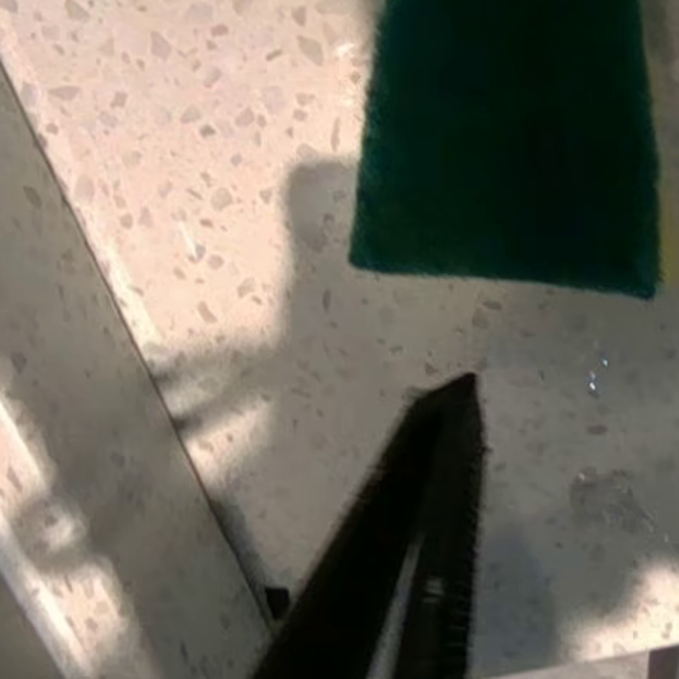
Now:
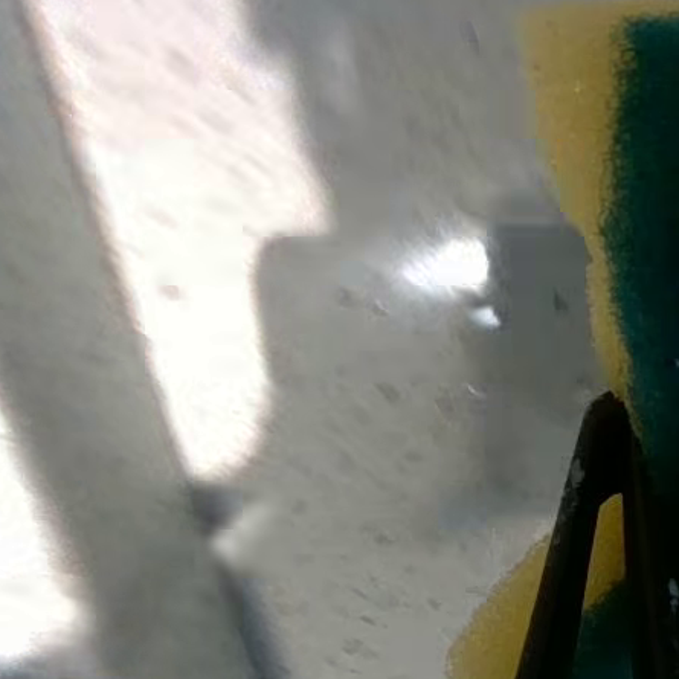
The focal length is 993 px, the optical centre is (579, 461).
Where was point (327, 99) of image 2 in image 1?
out of view
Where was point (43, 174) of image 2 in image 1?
out of view
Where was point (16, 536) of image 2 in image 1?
out of view
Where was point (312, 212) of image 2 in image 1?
out of view
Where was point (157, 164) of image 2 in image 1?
out of view
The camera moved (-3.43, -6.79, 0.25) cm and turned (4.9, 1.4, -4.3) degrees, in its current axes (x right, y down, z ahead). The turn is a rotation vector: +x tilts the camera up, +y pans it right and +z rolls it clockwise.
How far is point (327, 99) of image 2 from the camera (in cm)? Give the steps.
Match in image 1: out of view, so can't triangulate
Estimated depth ≈ 16.2 cm
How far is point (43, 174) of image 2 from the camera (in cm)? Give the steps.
Match in image 1: out of view, so can't triangulate
Estimated depth ≈ 15.7 cm
